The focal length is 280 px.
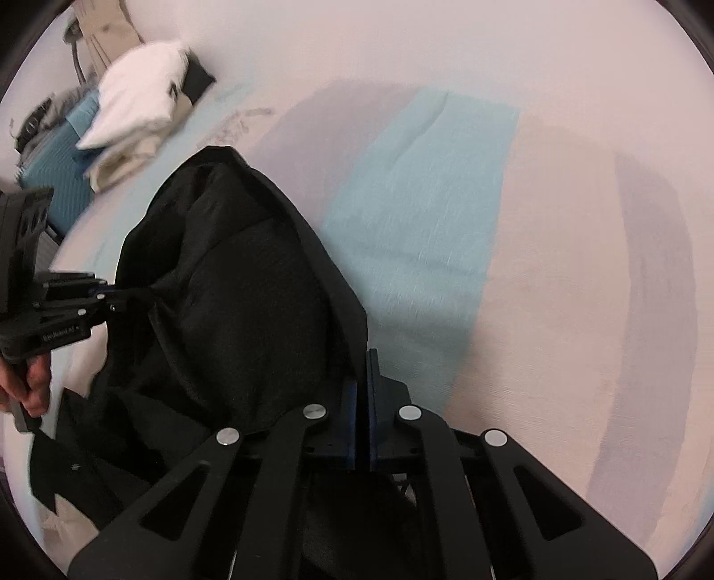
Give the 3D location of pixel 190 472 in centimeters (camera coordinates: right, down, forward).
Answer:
(-4.7, 4.8, 4.8)

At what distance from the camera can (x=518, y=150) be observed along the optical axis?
207mm

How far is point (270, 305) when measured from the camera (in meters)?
0.147

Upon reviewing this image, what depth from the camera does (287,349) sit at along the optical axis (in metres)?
0.141

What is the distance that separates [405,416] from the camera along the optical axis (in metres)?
0.078

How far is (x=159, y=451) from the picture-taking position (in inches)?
5.06

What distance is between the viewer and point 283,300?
148 mm

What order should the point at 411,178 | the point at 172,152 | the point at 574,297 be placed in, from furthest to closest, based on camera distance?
1. the point at 172,152
2. the point at 411,178
3. the point at 574,297

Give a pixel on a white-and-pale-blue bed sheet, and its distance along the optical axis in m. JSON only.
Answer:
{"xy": [424, 201], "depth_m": 0.203}

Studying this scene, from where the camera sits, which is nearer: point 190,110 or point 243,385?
point 243,385

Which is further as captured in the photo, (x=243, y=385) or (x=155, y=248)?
(x=155, y=248)

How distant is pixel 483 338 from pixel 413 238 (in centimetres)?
8.6

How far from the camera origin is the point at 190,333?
0.480 ft

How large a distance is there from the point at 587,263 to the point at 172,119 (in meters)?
0.638

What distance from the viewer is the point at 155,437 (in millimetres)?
133

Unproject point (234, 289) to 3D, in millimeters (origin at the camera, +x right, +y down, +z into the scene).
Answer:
(-79, -1, 148)

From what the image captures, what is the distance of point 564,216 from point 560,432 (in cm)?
16.9

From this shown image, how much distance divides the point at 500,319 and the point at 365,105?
27.0cm
